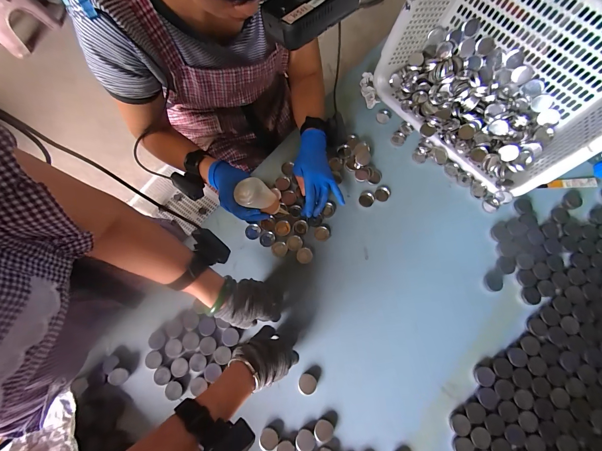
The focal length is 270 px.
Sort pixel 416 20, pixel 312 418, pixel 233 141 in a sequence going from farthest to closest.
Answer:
1. pixel 233 141
2. pixel 416 20
3. pixel 312 418

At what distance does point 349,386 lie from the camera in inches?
20.13

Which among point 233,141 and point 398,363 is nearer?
point 398,363

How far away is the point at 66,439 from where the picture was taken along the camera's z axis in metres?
0.45

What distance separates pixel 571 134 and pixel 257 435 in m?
0.82

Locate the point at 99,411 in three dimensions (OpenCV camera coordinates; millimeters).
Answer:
(-372, 344, 500)

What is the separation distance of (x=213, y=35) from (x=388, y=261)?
0.55 meters

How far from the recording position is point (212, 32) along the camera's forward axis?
18.79 inches

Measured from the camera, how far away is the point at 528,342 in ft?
1.70

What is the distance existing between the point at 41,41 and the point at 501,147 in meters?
2.46

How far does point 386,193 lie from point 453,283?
232 millimetres

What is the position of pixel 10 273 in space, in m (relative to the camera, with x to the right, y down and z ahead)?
(-0.222, 0.037, 0.207)

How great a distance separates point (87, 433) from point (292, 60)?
83.8 cm

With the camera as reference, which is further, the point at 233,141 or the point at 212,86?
the point at 233,141

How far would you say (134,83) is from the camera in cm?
46.1

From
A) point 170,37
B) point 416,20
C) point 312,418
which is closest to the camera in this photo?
point 170,37

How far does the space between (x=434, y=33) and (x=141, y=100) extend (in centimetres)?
64.1

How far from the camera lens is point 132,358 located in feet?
1.71

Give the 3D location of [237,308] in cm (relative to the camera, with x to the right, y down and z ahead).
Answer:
(-10.6, 13.7, 44.8)

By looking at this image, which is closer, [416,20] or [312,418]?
[312,418]

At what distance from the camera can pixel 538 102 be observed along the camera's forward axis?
22.02 inches

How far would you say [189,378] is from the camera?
51.4 centimetres

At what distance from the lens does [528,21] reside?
0.51 meters
